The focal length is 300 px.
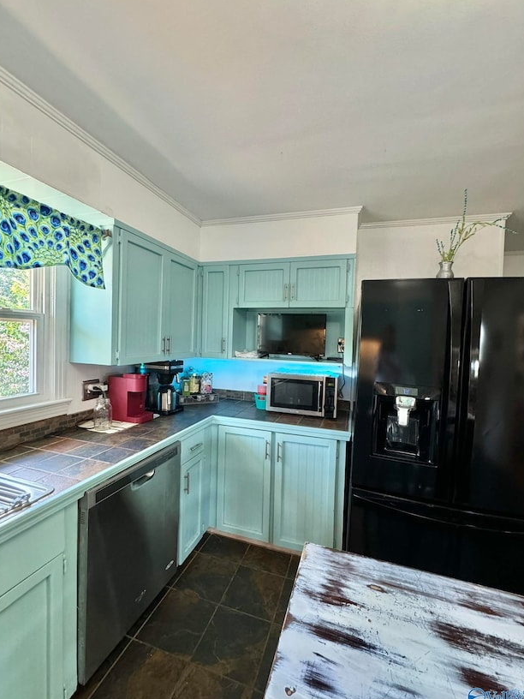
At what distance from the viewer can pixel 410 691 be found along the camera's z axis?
539mm

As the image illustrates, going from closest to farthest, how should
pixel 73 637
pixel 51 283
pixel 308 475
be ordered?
pixel 73 637 → pixel 51 283 → pixel 308 475

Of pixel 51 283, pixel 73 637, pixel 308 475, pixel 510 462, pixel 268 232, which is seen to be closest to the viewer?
pixel 73 637

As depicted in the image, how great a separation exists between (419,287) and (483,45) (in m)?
0.91

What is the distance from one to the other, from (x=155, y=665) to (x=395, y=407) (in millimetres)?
1670

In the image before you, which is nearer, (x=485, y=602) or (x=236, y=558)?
(x=485, y=602)

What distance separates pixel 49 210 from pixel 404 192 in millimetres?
2118

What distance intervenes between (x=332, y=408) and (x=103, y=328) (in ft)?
5.41

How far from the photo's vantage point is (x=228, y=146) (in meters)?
1.58

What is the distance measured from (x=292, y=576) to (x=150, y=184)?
2.73 metres

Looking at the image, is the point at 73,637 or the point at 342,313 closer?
the point at 73,637

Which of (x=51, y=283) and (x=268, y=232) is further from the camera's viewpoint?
(x=268, y=232)

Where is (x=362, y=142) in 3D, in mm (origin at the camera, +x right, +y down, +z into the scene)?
(513, -1053, 1520)

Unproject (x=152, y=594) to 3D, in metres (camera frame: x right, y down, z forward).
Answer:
(-0.59, 1.33, 1.65)

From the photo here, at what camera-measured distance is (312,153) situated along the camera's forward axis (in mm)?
1621

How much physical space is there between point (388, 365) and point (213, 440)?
1349 mm

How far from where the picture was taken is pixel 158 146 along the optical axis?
5.27 feet

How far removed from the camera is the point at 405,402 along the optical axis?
1.58 meters

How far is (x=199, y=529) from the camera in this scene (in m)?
2.14

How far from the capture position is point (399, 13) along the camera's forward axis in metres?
0.92

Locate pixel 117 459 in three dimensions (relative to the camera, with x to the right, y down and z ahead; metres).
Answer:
(-0.69, 0.53, 1.45)

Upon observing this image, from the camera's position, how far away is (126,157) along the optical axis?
1.73 meters

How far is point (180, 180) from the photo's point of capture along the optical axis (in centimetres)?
196
